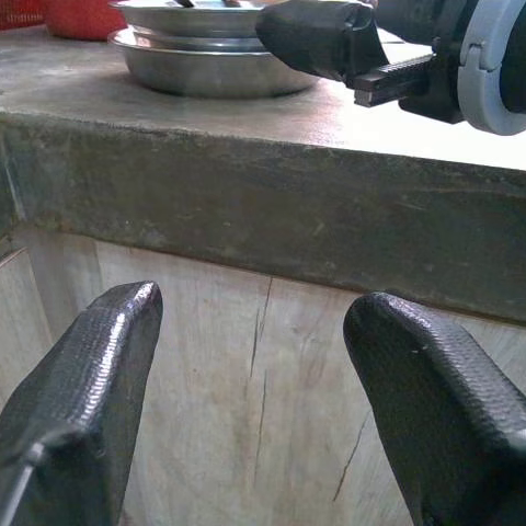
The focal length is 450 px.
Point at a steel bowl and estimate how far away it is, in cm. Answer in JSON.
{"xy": [195, 73], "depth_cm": 27.5}
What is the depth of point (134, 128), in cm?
23.8
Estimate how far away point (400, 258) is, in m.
0.23
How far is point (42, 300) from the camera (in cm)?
33.8
